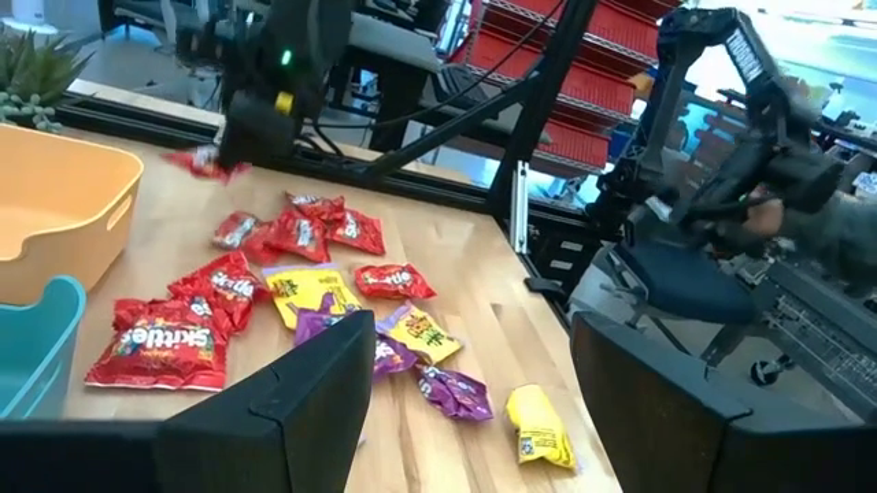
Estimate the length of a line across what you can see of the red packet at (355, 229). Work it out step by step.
Physical size ≈ 5.9 cm
Edges: (336, 223), (381, 238)
Size in the image = √((381 - 336)² + (238 - 223)²) = 47 px
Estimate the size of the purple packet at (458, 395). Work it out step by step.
Physical size ≈ 6.1 cm
Edges: (420, 386), (488, 403)
Size in the image = √((488 - 420)² + (403 - 386)²) = 70 px
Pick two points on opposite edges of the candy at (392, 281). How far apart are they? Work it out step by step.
Physical size ≈ 7.8 cm
Edges: (355, 281), (425, 281)
Size in the image = 425 - 355 = 70 px
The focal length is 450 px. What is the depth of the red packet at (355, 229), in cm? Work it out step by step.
Distance from the camera = focal length · physical size / size in the image = 450 · 5.9 / 47 = 56.5 cm
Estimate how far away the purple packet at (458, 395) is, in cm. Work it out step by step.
Distance from the camera = focal length · physical size / size in the image = 450 · 6.1 / 70 = 39.2 cm
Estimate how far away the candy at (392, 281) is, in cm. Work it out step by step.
Distance from the camera = focal length · physical size / size in the image = 450 · 7.8 / 70 = 50.1 cm
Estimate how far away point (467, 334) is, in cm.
47.0
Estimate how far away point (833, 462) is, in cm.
4.4
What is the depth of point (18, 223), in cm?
38.4
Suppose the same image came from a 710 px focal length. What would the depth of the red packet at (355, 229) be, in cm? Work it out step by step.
Distance from the camera = focal length · physical size / size in the image = 710 · 5.9 / 47 = 89.1 cm
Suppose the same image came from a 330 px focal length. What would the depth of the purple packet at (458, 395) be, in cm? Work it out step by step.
Distance from the camera = focal length · physical size / size in the image = 330 · 6.1 / 70 = 28.8 cm
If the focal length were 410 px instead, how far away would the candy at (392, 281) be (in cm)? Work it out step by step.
Distance from the camera = focal length · physical size / size in the image = 410 · 7.8 / 70 = 45.7 cm
